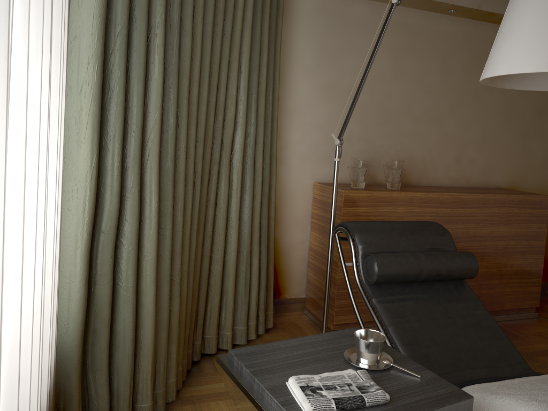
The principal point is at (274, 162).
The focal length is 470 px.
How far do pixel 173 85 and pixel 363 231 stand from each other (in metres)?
1.09

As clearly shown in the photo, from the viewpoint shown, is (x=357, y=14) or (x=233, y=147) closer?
(x=233, y=147)

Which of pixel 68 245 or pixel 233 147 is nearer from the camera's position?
pixel 68 245

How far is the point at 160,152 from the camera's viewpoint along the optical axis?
6.18ft

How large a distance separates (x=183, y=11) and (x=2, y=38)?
1.53m

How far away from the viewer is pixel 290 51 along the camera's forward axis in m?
3.08

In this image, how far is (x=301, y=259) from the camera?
10.6 ft

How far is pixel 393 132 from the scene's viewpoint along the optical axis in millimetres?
3406

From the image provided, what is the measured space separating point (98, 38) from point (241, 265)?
152 cm

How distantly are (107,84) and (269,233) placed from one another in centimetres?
153

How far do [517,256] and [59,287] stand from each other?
300cm

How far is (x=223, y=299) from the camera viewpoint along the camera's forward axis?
8.38ft

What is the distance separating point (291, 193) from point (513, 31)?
1.97m

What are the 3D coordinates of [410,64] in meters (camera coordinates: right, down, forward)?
(0.99, -0.71, 3.41)

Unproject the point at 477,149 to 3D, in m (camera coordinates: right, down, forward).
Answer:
(1.59, -0.10, 3.68)

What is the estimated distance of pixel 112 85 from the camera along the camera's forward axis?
161cm

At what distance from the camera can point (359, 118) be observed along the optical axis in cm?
330

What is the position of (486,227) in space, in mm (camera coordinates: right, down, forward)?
(1440, 438, 3201)

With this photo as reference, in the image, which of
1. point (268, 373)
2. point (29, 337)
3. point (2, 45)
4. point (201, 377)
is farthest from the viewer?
point (201, 377)

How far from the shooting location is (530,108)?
3.83 metres

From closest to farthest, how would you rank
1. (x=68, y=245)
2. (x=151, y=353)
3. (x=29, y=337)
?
(x=29, y=337), (x=68, y=245), (x=151, y=353)

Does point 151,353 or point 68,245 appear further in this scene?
point 151,353

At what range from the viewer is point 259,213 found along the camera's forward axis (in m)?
2.70
